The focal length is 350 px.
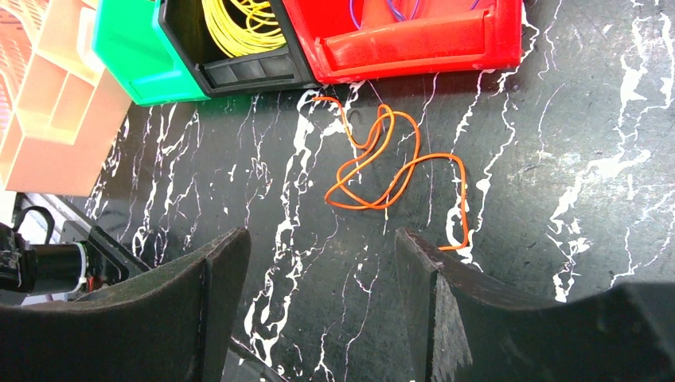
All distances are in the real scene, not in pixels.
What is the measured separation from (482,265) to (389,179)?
0.076 metres

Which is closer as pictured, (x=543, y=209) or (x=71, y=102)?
(x=543, y=209)

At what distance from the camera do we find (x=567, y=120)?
6.79 inches

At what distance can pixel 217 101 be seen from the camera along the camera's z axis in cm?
33.6

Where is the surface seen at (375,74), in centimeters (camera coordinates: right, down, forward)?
(2.2, -7.1, 20.4)

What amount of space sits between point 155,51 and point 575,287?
415 millimetres

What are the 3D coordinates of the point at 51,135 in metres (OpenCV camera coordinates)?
(-0.344, -0.071, 0.409)

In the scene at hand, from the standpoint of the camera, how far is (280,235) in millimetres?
273

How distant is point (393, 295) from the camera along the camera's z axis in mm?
215

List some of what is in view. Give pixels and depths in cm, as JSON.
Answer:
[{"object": "worktop", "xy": [557, 119], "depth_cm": 17.5}]

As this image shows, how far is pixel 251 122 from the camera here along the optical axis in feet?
1.002

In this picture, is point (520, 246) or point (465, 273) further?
point (520, 246)

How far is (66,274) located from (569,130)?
20.71 inches

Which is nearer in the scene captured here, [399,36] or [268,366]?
[399,36]

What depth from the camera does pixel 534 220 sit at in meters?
0.176

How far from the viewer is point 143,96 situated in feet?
1.133

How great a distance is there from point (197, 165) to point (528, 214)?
0.294m

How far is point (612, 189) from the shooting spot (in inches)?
6.29
